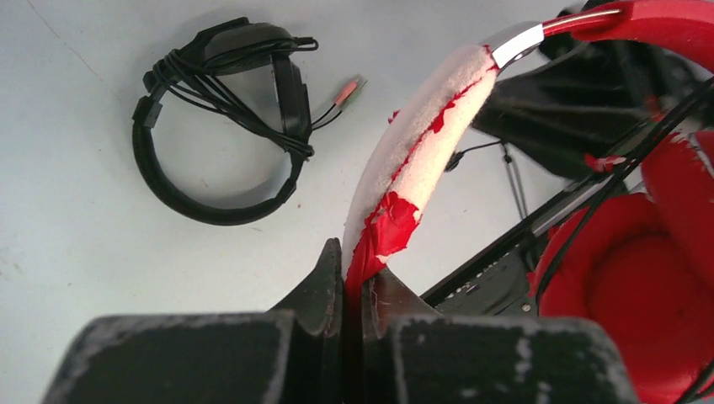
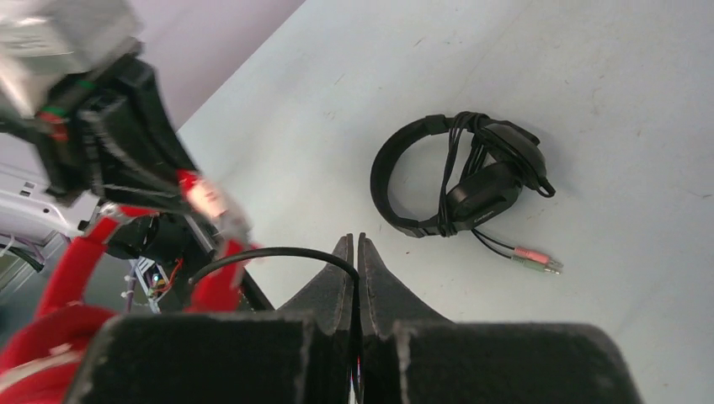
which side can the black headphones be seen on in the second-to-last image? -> left
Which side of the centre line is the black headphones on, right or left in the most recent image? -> right
